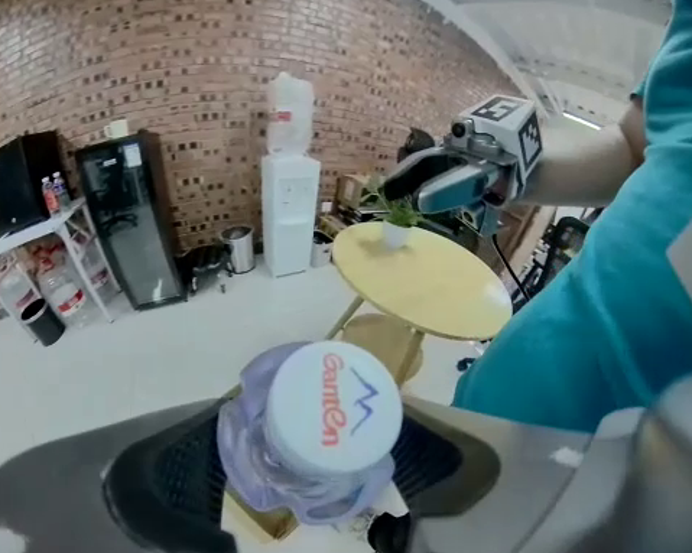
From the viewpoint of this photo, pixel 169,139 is 1.04 metres away.
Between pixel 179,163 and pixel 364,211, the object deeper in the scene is pixel 364,211.
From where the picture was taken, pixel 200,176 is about 1.28 metres away.
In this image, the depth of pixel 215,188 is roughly 1.39 metres.
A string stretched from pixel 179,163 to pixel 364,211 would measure 1.48 metres.
